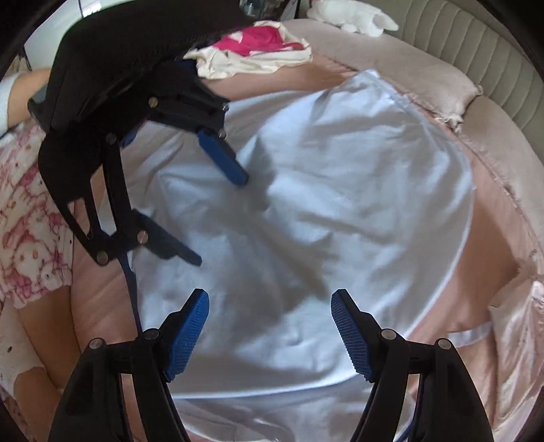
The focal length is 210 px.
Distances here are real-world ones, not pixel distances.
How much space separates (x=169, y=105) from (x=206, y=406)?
223 millimetres

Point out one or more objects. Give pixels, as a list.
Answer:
- ribbed headboard [476, 44]

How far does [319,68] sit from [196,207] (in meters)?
0.414

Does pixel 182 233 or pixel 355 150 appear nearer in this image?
pixel 182 233

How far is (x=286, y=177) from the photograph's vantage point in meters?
0.192

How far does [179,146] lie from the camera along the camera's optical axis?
22.9 cm

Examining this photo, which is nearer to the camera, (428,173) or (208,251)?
(208,251)

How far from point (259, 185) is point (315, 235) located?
0.069 meters

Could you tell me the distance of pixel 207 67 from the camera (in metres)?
0.279

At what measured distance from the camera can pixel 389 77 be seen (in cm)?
30.9

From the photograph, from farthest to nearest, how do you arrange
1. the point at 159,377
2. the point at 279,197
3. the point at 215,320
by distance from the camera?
the point at 279,197 → the point at 215,320 → the point at 159,377

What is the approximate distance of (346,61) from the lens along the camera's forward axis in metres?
0.357

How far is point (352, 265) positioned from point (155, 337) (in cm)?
15.3

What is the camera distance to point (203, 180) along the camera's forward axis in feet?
0.659

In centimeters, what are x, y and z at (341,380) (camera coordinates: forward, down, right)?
(12.7, 11.2, 5.3)

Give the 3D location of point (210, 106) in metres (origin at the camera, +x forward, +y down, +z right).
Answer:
(0.131, -0.096, -0.046)

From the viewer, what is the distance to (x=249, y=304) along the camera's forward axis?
156 millimetres

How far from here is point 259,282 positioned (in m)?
0.163
